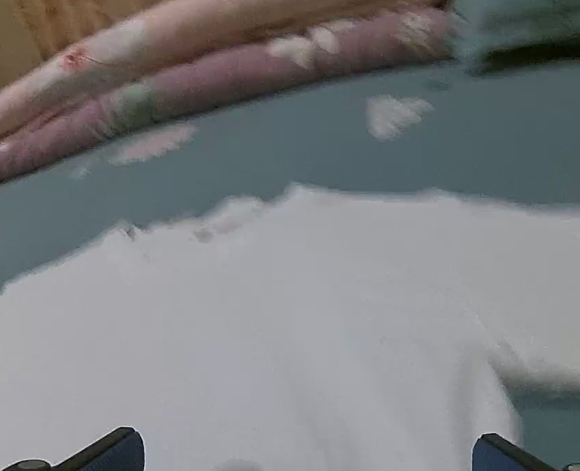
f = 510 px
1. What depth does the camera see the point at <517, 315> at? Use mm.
It's 232 millimeters away.
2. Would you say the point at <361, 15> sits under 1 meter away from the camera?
yes
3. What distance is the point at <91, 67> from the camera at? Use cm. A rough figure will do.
The camera is 90 centimeters from the point at <91, 67>.
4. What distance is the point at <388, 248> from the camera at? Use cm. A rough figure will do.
32 centimeters or so.
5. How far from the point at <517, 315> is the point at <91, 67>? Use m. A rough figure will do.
Looks like 0.91 meters.
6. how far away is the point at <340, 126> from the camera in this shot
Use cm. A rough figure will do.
It's roughly 58 centimeters from the lens.
